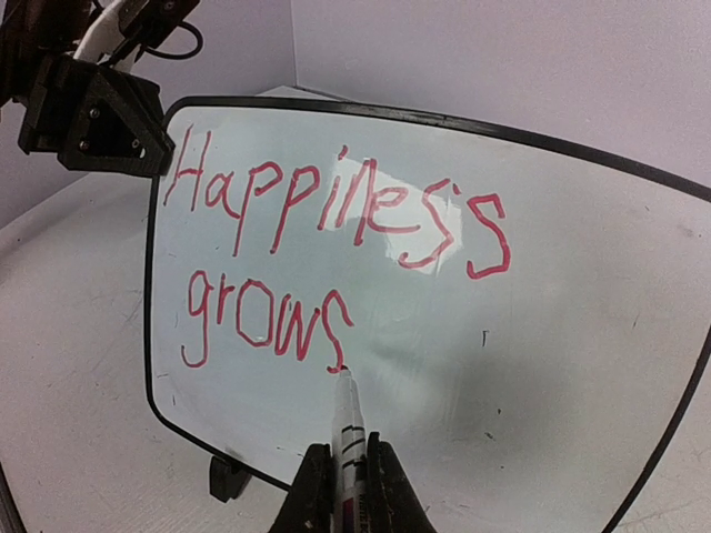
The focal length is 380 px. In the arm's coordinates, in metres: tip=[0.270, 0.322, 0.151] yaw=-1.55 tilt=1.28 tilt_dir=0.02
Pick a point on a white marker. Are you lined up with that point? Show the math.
White marker: at (349, 443)
Going straight down, the gripper lands at: (355, 531)
Offset right in the image ≈ -0.001 m
Offset up in the image ≈ 0.001 m
Image right, in the arm's axes = (cos(yaw), sin(yaw)) = (cos(-1.55), sin(-1.55)) = (0.021, -1.000)
Image up, in the arm's axes = (-sin(yaw), cos(yaw)) = (1.000, 0.021)
Move = offset right × image right + offset up × image up = -0.001 × (0.021, -1.000) + 0.001 × (1.000, 0.021) = (0.001, 0.001) m
Target = tip + move = (0.270, 0.322) + (0.001, 0.001) = (0.271, 0.323) m
Distance to move = √(0.001² + 0.001²) = 0.001 m
Lined up (within 0.02 m)? 0.001 < 0.02, so yes
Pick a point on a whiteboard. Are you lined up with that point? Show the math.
Whiteboard: at (504, 280)
Going straight down, the gripper lands at: (355, 531)
Offset right in the image ≈ 0.060 m
Offset up in the image ≈ 0.067 m
Image right, in the arm's axes = (cos(yaw), sin(yaw)) = (cos(-1.55), sin(-1.55)) = (0.021, -1.000)
Image up, in the arm's axes = (-sin(yaw), cos(yaw)) = (1.000, 0.021)
Move = offset right × image right + offset up × image up = 0.060 × (0.021, -1.000) + 0.067 × (1.000, 0.021) = (0.068, -0.059) m
Target = tip + move = (0.270, 0.322) + (0.068, -0.059) = (0.338, 0.263) m
Distance to move = √(0.068² + (-0.059)²) = 0.090 m
Lined up (within 0.02 m)? 0.090 ≥ 0.02, so no
